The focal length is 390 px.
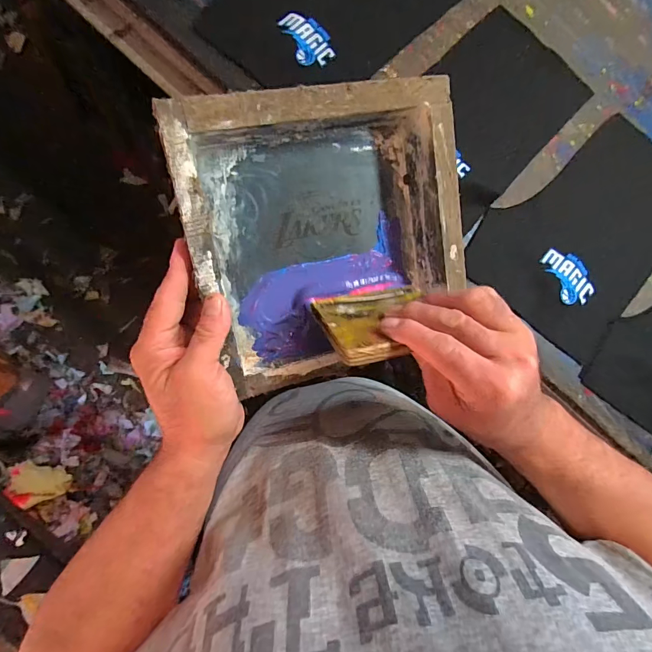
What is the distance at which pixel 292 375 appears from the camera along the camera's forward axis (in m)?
0.345

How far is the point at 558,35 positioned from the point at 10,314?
158.6 cm

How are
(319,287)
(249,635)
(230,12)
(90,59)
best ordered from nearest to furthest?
(249,635) → (319,287) → (230,12) → (90,59)

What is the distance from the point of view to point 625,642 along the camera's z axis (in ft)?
0.622

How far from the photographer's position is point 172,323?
0.296m

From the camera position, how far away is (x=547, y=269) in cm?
54.8

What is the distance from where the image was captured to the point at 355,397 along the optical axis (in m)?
0.406

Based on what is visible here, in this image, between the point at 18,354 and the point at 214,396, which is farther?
the point at 18,354

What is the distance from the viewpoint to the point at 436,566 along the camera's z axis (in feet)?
0.767

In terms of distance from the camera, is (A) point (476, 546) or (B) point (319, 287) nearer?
(A) point (476, 546)

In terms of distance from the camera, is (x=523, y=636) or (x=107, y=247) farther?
(x=107, y=247)

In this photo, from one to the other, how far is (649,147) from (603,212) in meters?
0.121

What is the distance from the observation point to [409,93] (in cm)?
31.7

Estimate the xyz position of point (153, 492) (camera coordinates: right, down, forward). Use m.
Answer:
(-0.131, 0.127, 0.296)

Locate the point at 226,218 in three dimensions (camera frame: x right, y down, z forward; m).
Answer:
(-0.086, -0.093, 0.337)

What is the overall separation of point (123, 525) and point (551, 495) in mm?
343

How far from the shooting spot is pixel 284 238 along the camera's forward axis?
13.97 inches

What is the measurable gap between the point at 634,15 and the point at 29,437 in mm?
1662

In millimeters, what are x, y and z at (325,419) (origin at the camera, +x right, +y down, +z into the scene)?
(-1, 90, 375)

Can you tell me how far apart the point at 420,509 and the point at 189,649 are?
16.5 cm

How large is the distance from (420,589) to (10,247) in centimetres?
157.0

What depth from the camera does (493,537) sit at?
243 millimetres

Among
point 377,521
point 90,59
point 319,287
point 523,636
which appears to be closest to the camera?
point 523,636
